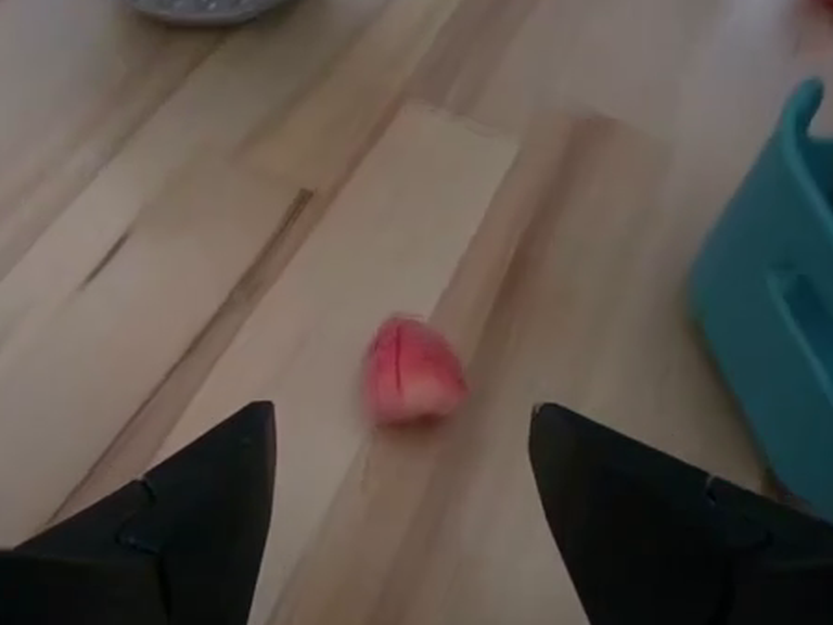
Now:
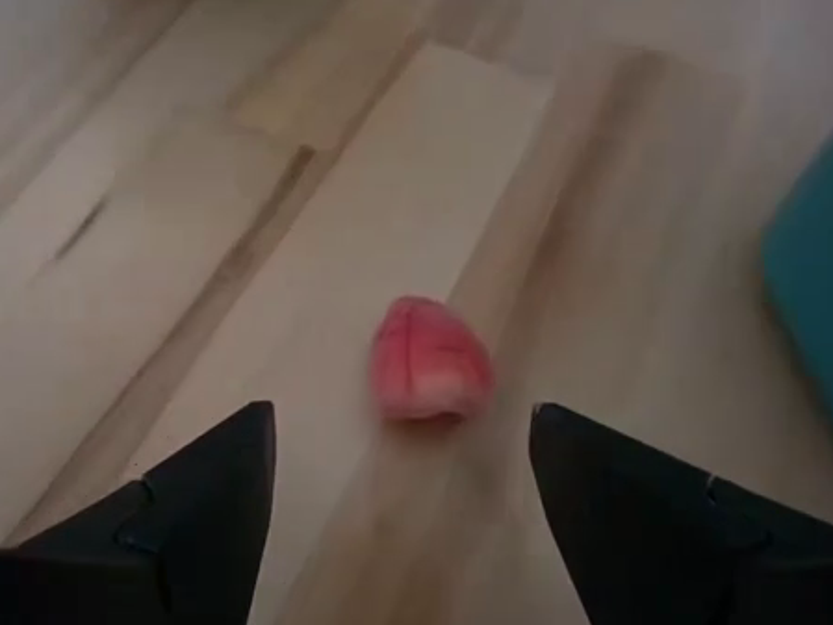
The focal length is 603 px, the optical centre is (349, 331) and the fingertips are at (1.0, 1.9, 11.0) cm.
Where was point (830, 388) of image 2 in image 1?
[743, 398]
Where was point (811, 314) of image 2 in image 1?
[726, 336]
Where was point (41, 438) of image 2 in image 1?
[69, 445]
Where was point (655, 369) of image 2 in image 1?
[604, 380]
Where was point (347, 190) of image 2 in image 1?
[343, 226]
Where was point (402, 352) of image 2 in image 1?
[393, 362]
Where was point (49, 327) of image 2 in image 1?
[79, 344]
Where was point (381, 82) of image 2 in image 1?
[372, 134]
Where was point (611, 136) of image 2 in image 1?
[564, 186]
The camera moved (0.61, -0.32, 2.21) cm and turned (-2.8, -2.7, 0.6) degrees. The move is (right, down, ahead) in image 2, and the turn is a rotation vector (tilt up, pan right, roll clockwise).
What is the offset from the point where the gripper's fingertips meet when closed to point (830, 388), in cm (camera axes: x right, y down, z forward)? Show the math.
In image 1: (743, 398)
Lens distortion: small
Corrected for the turn = (743, 398) rotated by (2.8, 2.7, -0.6) degrees = (784, 366)
Parallax in x = 784 - 830 = -46 px
Pixels from centre = 784 - 349 = 435 px
Depth = (focal length · move right - pixels from centre · move ahead) / parallax = (603 · 0.61 - 435 · 2.21) / (-46) = (367.83 - 961.35) / (-46) = -593.52 / (-46) = 12.9 cm
Right of the camera = (x - centre x) · depth / focal length = (830 - 349) · 12.9 / 603 = 10.3 cm
Down from the camera = (y - centre y) · depth / focal length = (388 - 331) · 12.9 / 603 = 1.2 cm
From the fingertips = (right, down, depth) - fingertips = (10.3, 1.2, 12.9) - (1.0, 1.9, 11.0) = (9.3, -0.7, 1.9) cm
Would the fingertips close on that exact spot? no
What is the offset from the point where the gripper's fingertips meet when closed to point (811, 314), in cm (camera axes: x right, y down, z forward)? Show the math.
In image 1: (726, 336)
Lens distortion: small
Corrected for the turn = (726, 336) rotated by (2.8, 2.7, -0.6) degrees = (767, 302)
Parallax in x = 767 - 811 = -44 px
Pixels from centre = 767 - 349 = 418 px
Depth = (focal length · move right - pixels from centre · move ahead) / parallax = (603 · 0.61 - 418 · 2.21) / (-44) = (367.83 - 923.78) / (-44) = -555.95 / (-44) = 12.6 cm
Right of the camera ≈ 9.8 cm
Down from the camera ≈ -0.4 cm
From the fingertips = (right, down, depth) - fingertips = (9.8, -0.4, 12.6) - (1.0, 1.9, 11.0) = (8.8, -2.3, 1.6) cm
Would the fingertips close on that exact spot? no
